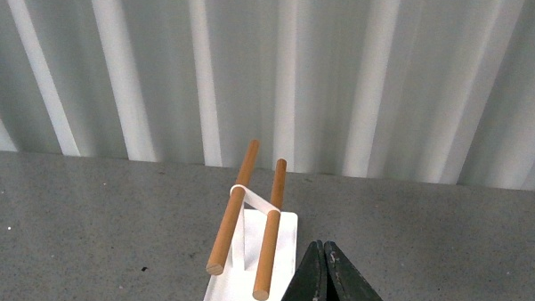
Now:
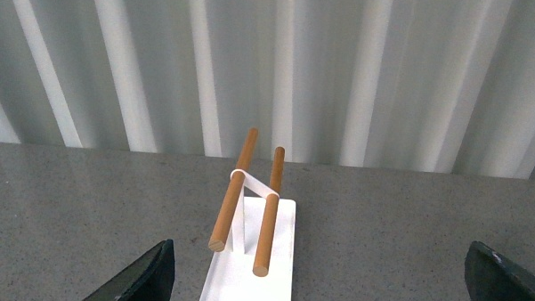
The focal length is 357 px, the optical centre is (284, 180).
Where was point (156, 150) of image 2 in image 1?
[155, 159]
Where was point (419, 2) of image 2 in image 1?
[425, 10]
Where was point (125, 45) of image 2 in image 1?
[123, 53]
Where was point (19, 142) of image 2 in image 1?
[15, 150]
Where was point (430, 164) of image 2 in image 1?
[435, 174]
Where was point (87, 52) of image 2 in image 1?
[85, 59]
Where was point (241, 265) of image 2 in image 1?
[241, 284]
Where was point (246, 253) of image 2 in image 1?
[246, 269]
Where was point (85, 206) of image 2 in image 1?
[81, 218]
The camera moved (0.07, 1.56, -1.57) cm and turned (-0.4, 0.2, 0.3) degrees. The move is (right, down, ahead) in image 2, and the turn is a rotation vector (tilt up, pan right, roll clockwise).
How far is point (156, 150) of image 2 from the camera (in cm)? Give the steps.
Match in image 1: (155, 159)
Lens distortion: small
With the camera's turn undone = (155, 159) rotated by (0.4, -0.2, -0.3) degrees = (153, 157)
Shift in y = 157 - 150 = 7 px, too small to triangulate
Depth ~ 73.0 cm
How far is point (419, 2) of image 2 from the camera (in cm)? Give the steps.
Match in image 1: (425, 10)
Lens distortion: small
With the camera's turn undone = (425, 10) rotated by (0.4, -0.2, -0.3) degrees = (423, 6)
Shift in x = 423 - 419 = 4 px, too small to triangulate
Depth ~ 55.6 cm
